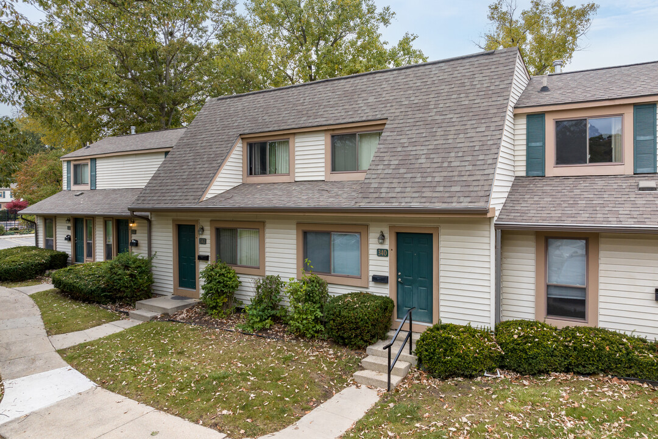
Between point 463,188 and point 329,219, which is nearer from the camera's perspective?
point 463,188

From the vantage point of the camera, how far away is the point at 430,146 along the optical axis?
844cm

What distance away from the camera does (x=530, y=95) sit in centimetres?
916

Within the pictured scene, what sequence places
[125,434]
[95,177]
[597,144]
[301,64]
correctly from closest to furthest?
[125,434]
[597,144]
[95,177]
[301,64]

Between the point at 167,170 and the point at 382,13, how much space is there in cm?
2011

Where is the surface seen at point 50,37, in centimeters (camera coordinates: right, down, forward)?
(-691, -451, 934)

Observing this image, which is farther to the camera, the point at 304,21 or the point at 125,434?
the point at 304,21

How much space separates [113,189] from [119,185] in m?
0.37

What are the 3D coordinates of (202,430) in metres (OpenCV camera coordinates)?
(-1.72, 2.87, 5.13)

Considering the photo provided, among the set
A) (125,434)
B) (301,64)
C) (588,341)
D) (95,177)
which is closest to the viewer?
(125,434)

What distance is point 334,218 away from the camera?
9031 mm

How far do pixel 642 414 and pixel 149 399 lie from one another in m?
7.11

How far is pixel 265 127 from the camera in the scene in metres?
11.4

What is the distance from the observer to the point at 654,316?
677 centimetres

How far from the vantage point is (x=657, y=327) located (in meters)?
6.73

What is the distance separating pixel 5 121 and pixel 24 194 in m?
29.7

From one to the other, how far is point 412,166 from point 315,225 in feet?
8.97

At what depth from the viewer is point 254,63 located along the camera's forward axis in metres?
24.3

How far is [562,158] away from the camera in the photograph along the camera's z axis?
332 inches

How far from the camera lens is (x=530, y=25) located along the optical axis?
71.1ft

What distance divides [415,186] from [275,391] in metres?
4.75

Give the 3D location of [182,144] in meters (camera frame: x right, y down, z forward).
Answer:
(-5.00, -2.55, 12.86)
